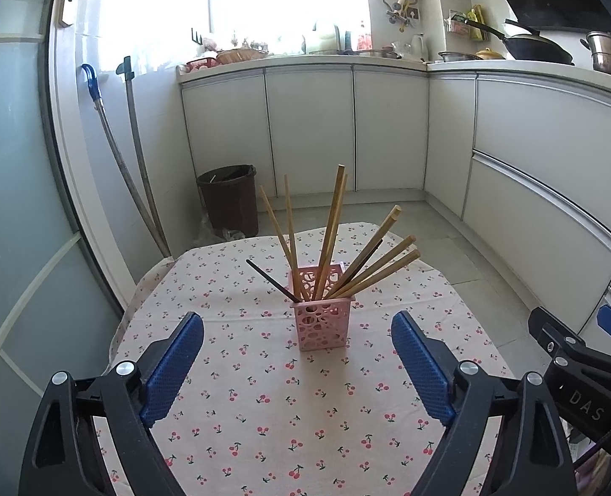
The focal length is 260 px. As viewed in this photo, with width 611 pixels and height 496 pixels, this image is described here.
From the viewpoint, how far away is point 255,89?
1004 millimetres

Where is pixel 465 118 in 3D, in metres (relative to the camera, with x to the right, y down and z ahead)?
(0.662, -0.530, 0.827)

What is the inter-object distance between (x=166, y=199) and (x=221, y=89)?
1.863 ft

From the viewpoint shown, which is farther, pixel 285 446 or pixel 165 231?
pixel 165 231

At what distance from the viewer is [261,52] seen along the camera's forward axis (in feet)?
3.388

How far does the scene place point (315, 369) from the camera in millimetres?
327

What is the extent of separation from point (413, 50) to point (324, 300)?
1741 millimetres

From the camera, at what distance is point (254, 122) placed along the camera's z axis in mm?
1087

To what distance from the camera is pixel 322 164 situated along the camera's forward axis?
4.033 ft

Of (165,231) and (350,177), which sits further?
(350,177)

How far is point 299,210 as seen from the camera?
1.344m

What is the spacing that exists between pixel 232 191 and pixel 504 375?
100.2 centimetres

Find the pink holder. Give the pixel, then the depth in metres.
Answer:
(323, 323), 0.318 metres

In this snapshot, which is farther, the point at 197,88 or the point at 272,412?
the point at 197,88

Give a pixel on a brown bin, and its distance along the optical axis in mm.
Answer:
(228,199), 986 mm

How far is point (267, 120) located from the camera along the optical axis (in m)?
1.087

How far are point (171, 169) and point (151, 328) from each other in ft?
2.503

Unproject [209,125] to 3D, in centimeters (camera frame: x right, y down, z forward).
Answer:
(-44.9, -57.8, 107.0)

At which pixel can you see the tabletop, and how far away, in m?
[256,414], 0.270 m

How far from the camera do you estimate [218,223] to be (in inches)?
41.56
